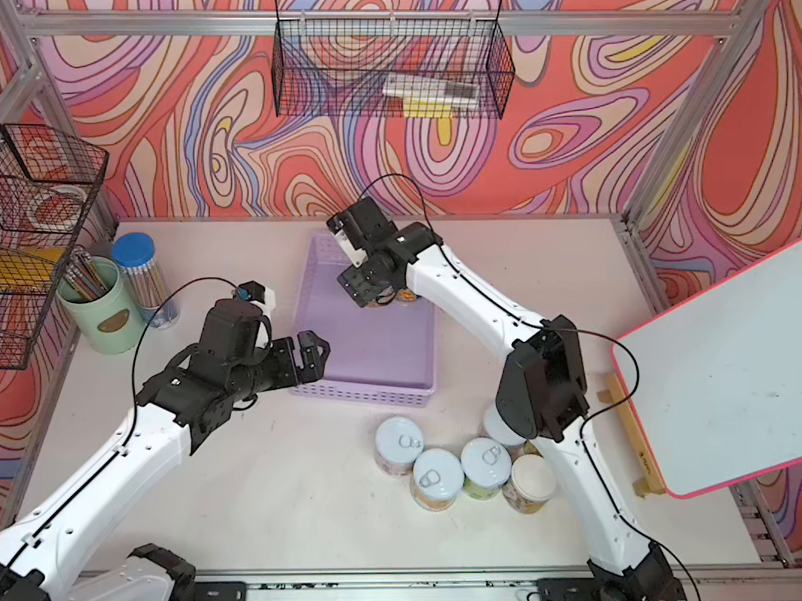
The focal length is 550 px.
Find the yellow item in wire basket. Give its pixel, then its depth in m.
(6, 270), 0.728 m
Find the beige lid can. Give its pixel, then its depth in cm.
(533, 480), 79.8 cm
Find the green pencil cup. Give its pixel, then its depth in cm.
(91, 291), 93.4 cm
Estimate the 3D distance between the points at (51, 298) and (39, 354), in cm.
30.1
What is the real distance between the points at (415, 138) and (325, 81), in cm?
21.9
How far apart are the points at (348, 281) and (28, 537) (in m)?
0.56
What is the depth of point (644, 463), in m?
0.83
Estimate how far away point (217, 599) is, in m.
0.75
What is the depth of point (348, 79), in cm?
103.1
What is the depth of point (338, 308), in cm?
92.1
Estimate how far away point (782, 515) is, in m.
0.86
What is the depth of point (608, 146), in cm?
112.6
